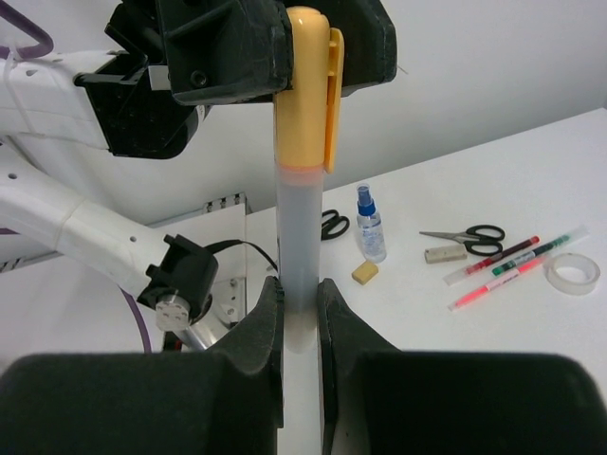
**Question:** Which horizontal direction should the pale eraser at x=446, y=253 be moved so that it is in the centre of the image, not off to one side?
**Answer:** left

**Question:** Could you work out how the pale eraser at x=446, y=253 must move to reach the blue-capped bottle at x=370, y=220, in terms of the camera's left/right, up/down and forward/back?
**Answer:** 10.8 centimetres to the left, 4.5 centimetres up and 1.9 centimetres back

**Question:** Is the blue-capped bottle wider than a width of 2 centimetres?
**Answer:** yes

